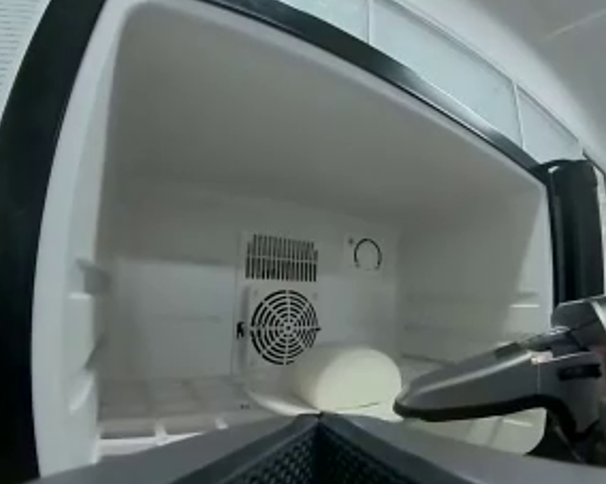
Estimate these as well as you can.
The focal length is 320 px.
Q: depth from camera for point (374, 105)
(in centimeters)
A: approximately 17.3 cm
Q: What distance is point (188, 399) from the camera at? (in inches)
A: approximately 8.3 in
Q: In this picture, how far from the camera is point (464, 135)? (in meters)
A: approximately 0.200 m
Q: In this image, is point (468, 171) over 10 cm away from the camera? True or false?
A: true
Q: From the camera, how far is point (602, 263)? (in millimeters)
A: approximately 242 mm
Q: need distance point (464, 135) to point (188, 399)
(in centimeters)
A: approximately 26.8 cm
